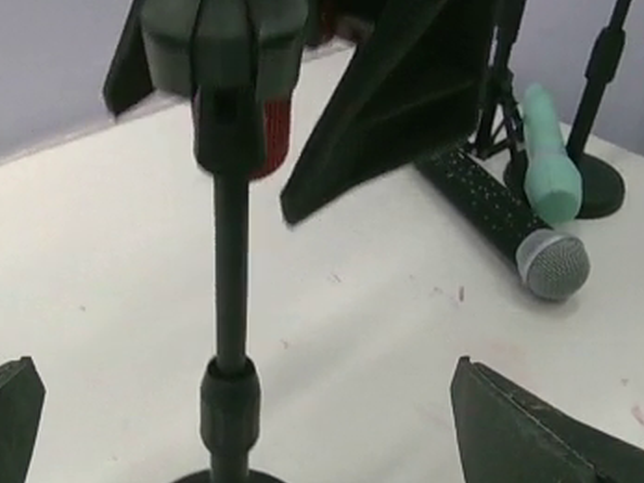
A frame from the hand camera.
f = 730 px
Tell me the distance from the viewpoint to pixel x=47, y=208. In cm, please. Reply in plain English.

The distance from the camera to pixel x=47, y=208 is 61.0 centimeters.

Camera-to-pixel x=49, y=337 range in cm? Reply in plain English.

Pixel x=49, y=337 has a depth from the camera of 48.5 centimeters.

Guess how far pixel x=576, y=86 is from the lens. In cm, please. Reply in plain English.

From where the picture was taken, pixel x=576, y=86 is about 83.9 centimeters away.

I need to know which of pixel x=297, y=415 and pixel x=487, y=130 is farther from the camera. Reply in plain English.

Of pixel x=297, y=415 and pixel x=487, y=130, the more remote from the camera is pixel x=487, y=130.

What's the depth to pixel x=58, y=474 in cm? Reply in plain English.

The distance between the lens and pixel x=58, y=474 is 39.7 centimeters.

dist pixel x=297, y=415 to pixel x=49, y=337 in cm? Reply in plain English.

The real-world distance between pixel x=297, y=415 and pixel x=49, y=337 is approximately 18.1 centimeters.

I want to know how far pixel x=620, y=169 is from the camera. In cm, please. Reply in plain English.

The distance from the camera to pixel x=620, y=169 is 74.5 centimeters.

